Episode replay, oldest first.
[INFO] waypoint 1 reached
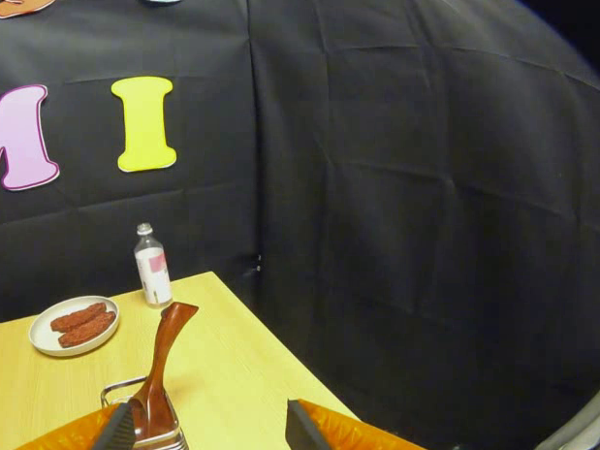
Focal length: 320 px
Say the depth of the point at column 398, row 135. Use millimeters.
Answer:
About 706 millimeters from the camera.
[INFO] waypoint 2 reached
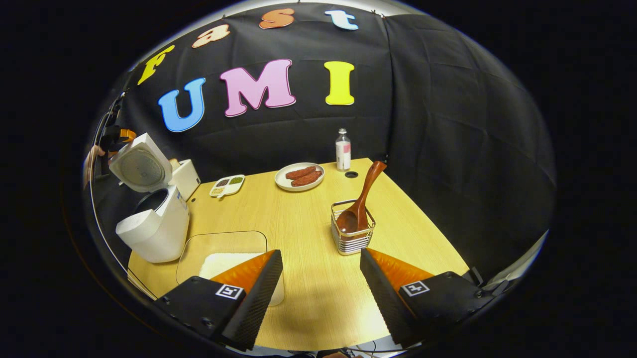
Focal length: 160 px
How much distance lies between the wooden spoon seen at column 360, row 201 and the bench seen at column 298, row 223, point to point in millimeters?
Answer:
~197 millimeters
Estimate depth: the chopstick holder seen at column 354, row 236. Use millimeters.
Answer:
Somewhere near 287 millimeters.
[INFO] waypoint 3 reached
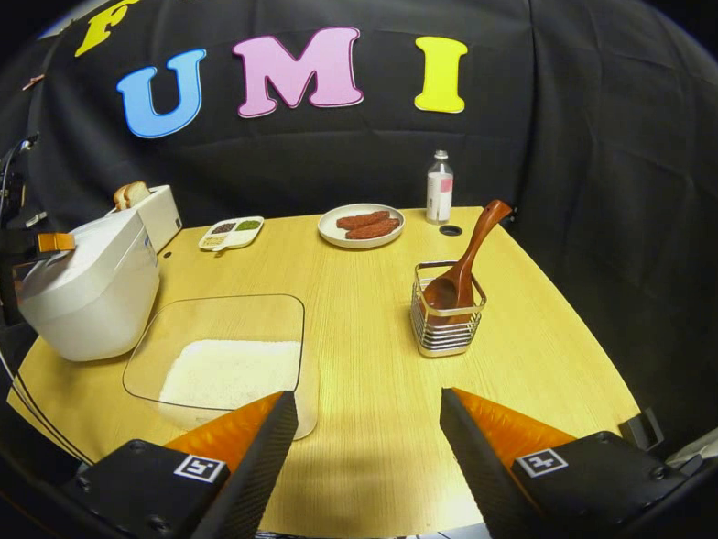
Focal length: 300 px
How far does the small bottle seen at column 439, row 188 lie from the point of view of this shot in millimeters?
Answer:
It's roughly 642 millimeters from the lens.
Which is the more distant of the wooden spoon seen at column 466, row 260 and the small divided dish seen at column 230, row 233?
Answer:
The small divided dish is the farther one.
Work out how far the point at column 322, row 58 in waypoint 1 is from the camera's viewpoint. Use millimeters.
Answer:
784 millimeters from the camera.
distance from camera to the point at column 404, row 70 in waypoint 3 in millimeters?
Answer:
About 654 millimeters.
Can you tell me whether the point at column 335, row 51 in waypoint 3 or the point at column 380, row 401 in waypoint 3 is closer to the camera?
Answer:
Looks like the point at column 380, row 401 in waypoint 3.
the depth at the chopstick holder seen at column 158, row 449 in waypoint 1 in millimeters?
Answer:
Approximately 201 millimeters.
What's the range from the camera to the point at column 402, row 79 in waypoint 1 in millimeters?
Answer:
Roughly 661 millimeters from the viewpoint.
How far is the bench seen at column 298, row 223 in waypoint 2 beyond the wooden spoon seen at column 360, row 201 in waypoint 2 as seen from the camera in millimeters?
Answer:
Around 109 millimeters, I think.
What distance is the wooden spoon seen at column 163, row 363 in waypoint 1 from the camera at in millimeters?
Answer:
It's about 253 millimeters away.
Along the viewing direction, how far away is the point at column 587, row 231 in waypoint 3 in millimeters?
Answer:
Roughly 693 millimeters from the viewpoint.
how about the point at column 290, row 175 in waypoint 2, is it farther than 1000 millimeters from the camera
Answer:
No
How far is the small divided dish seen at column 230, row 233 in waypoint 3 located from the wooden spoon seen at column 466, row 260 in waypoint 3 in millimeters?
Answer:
It's about 588 millimeters.
